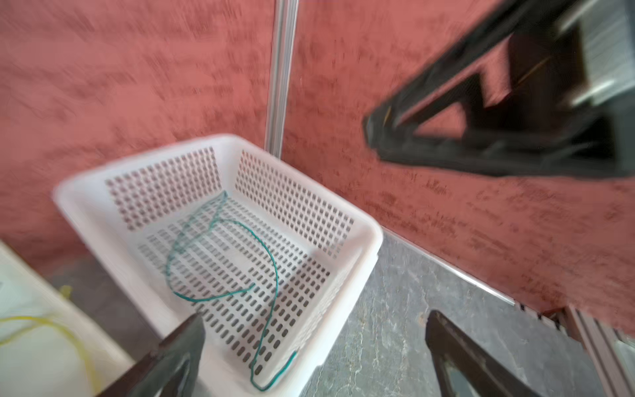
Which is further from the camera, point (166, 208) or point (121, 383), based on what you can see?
point (166, 208)

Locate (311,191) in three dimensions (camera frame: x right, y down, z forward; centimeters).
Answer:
(-0.6, -0.8, 37.3)

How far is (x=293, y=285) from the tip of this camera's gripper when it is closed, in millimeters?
258

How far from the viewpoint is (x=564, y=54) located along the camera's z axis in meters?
0.069

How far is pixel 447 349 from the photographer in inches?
3.17

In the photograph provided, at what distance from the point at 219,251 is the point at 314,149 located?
1.106ft

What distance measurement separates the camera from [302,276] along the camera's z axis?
360mm

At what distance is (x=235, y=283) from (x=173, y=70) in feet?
1.008

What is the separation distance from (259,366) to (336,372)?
0.095 meters

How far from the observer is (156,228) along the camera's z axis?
0.359 metres

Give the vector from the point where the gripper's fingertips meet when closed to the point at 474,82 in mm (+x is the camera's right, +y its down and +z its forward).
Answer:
(101, -118, 46)

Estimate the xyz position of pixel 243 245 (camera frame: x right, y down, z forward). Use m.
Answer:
(-0.120, 0.076, 0.375)

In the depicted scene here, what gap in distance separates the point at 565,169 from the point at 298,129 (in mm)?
551

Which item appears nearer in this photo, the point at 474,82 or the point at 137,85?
the point at 474,82

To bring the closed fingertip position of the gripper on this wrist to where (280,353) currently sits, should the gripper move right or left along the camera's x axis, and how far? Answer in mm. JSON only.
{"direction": "left", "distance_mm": 42}

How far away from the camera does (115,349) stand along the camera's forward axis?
0.177 m

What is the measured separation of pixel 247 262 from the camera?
35.2cm

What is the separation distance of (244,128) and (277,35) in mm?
197

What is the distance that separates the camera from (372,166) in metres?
0.524

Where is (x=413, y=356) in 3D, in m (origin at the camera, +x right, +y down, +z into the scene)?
(0.137, 0.207, 0.309)

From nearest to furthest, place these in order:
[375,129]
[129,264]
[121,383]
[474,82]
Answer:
1. [121,383]
2. [375,129]
3. [474,82]
4. [129,264]

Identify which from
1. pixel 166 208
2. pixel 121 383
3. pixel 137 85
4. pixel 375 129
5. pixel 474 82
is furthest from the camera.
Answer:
pixel 166 208

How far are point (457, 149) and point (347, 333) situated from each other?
30.1 centimetres

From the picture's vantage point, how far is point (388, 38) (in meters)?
0.404

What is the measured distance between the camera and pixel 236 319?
288 millimetres

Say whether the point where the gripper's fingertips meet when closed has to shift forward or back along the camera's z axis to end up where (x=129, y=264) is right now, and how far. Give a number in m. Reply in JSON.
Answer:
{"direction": "forward", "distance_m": 0.112}

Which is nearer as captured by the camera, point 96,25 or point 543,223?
point 96,25
